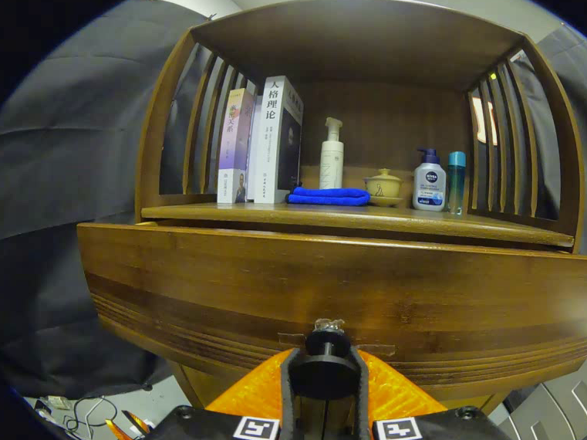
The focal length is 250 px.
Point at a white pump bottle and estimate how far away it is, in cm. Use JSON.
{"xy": [333, 147], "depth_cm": 43.6}
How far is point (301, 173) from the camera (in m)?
0.55
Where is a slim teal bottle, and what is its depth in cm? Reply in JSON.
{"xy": [457, 159], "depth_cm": 41.3}
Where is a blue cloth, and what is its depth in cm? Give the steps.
Position in the image: (346, 198)
Opposite edges: (288, 195), (369, 197)
Apparent span = √((369 - 288)² + (197 - 195)²) = 81 px
Actual span ≈ 13.1 cm
Depth = focal length × actual span / apparent span = 250 × 13.1 / 81 = 40.4 cm
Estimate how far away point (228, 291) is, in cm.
16.0
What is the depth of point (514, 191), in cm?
31.4
